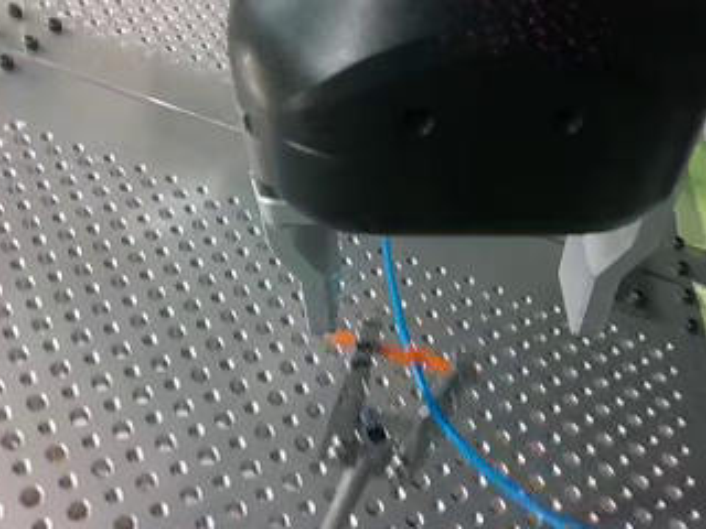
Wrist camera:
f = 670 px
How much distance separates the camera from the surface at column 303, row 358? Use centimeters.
36.2cm.
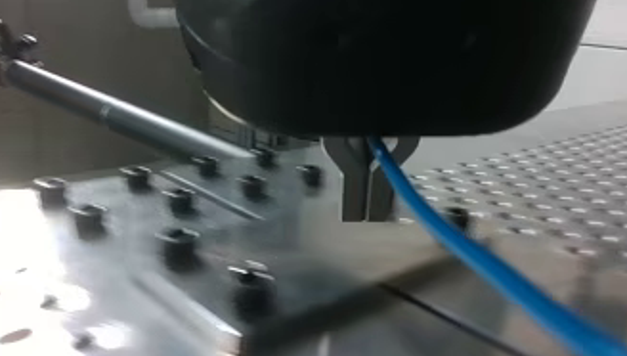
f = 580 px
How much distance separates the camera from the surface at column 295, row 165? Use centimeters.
25.5cm.
